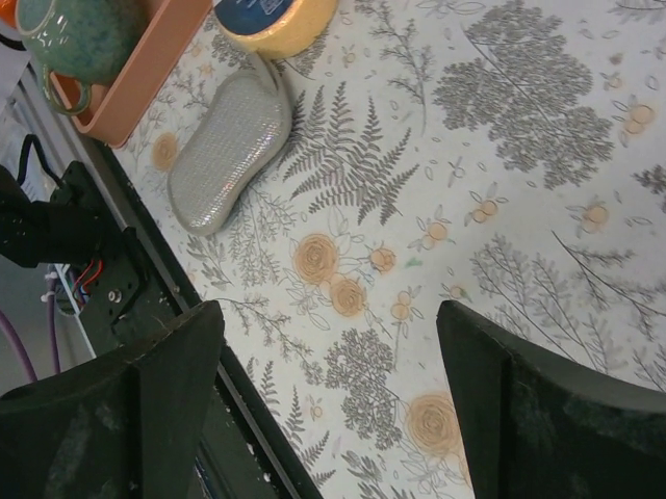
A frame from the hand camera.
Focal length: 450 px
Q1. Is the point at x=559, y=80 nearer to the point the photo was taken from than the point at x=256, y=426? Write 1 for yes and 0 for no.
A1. 1

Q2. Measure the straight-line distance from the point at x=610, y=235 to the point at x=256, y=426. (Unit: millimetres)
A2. Approximately 296 millimeters

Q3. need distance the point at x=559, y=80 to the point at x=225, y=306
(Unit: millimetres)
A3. Approximately 304 millimeters

